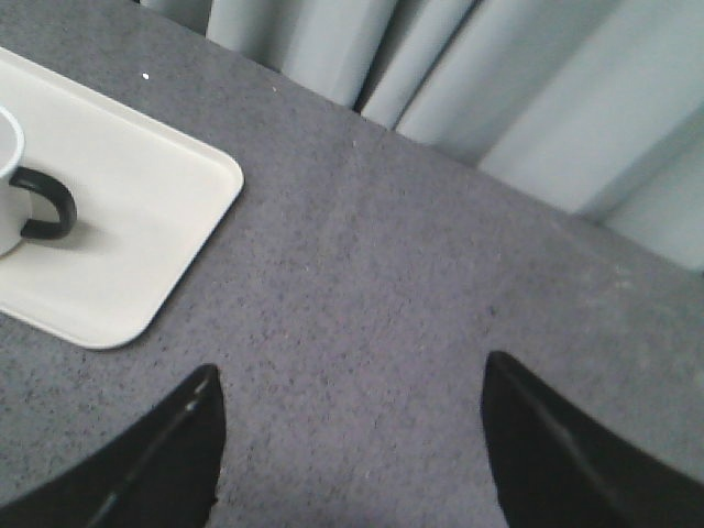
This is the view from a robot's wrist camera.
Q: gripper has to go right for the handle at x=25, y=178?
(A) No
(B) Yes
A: A
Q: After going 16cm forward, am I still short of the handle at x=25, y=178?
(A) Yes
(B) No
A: A
